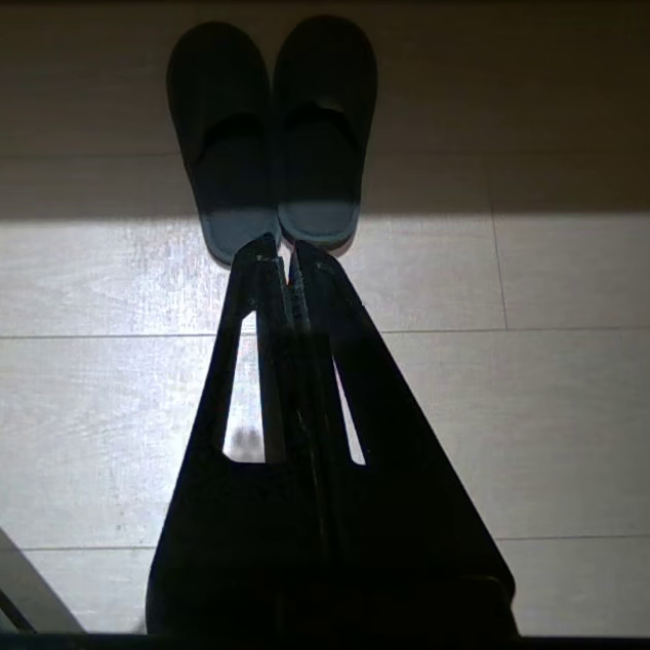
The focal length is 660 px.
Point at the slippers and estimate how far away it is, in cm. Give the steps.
Location: (273, 132)
Edge pixels: (179, 151), (371, 124)
Size in pixels = sqrt((371 - 179)**2 + (151 - 124)**2) = 194 px
Actual size ~ 20.3 cm
Distance from the camera = focal length * actual size / size in pixels = 660 * 20.3 / 194 = 69.1 cm
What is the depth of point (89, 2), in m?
0.754
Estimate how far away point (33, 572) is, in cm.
59.1
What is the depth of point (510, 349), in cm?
64.8
